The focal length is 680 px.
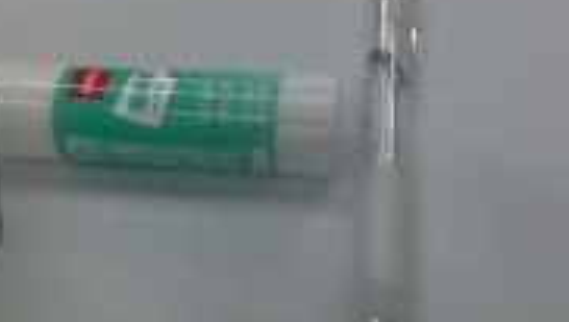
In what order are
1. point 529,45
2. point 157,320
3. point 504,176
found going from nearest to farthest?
1. point 157,320
2. point 504,176
3. point 529,45

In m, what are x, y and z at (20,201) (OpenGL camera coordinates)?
(-0.069, -0.011, -0.175)

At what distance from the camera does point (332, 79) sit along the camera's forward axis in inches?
6.56

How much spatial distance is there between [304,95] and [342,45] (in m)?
0.052

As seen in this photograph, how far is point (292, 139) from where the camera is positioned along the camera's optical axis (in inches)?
6.40

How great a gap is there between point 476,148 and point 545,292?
41 mm

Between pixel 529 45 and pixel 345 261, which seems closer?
pixel 345 261

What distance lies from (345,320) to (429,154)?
0.169 ft

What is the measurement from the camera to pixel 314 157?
0.542 ft

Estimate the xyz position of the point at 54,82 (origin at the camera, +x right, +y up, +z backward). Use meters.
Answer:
(-0.059, 0.020, -0.169)

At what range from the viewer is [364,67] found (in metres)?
0.203

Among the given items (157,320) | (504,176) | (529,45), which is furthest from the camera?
(529,45)

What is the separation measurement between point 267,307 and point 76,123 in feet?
0.213

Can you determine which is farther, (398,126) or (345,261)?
(398,126)

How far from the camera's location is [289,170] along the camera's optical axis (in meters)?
0.169

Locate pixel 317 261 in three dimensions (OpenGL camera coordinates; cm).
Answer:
(0.7, -2.3, -16.1)

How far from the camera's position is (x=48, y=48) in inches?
8.47

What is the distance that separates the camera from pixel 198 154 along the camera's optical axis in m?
0.168

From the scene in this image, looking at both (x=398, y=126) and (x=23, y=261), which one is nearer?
(x=23, y=261)

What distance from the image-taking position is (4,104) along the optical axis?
0.170 m

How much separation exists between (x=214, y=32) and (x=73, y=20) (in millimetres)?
50

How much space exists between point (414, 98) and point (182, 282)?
0.083 metres

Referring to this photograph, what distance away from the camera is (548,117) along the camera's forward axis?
0.186 meters
